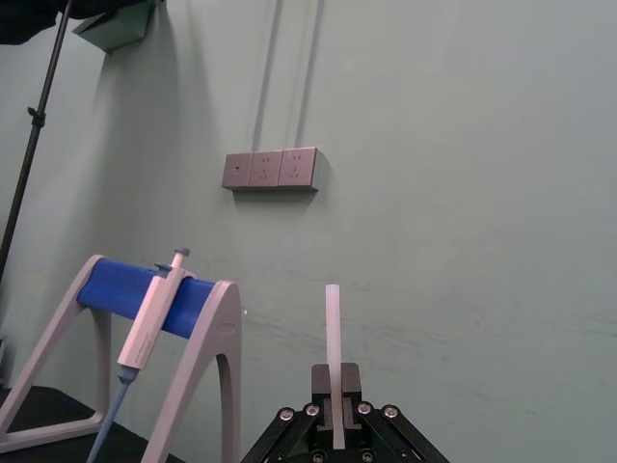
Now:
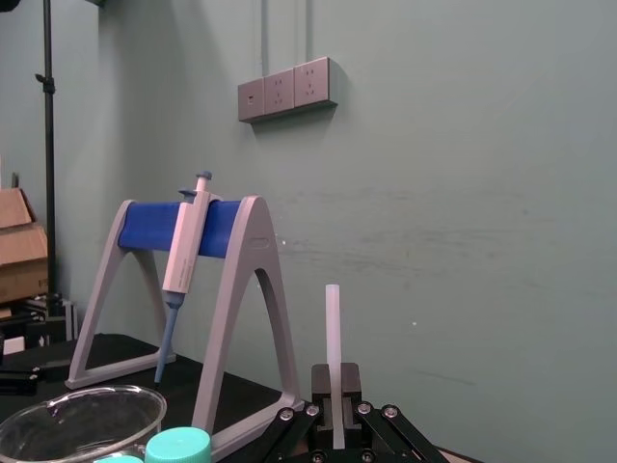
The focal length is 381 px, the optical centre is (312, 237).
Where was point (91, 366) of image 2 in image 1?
[15, 428]
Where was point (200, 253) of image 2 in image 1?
[163, 328]
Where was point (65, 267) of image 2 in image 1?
[4, 297]
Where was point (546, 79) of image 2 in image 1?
[503, 207]
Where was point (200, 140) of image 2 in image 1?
[179, 196]
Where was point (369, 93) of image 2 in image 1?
[349, 186]
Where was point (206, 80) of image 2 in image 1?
[197, 142]
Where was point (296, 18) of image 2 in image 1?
[292, 107]
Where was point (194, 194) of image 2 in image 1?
[169, 269]
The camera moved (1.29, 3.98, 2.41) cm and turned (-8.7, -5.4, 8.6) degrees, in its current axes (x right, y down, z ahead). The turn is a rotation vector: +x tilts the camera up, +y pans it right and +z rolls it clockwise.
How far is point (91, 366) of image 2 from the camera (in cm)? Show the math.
In image 1: (15, 428)
Lens distortion: small
With the camera's turn undone = (15, 428) rotated by (8.7, 5.4, -8.6) degrees = (109, 385)
Shift in y = 385 − 366 = 19 px
Pixels from centre = 385 − 237 = 148 px
Depth = (focal length × move down − pixels from centre × move ahead) / shift = (381 × 3.98 − 148 × 2.41) / 19 = (1516.38 − 356.68) / 19 = 1159.7 / 19 = 61.0 cm
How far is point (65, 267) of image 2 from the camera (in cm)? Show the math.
In image 1: (4, 297)
Lens distortion: small
With the camera's turn undone = (4, 297) rotated by (8.7, 5.4, -8.6) degrees = (71, 276)
Shift in y = 276 − 267 = 9 px, too small to triangulate
Depth by eye ≈ 163.7 cm
